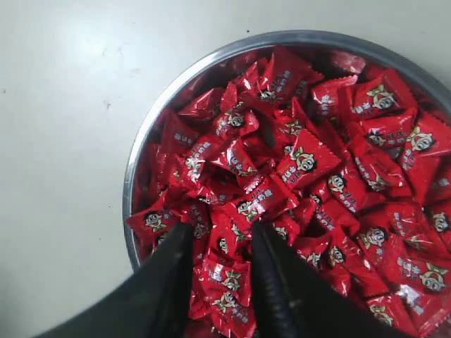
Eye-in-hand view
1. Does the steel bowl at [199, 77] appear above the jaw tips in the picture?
yes
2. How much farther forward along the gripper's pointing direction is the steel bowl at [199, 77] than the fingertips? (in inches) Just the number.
5.4
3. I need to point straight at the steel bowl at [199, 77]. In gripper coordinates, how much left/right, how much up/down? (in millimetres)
left 15, up 38
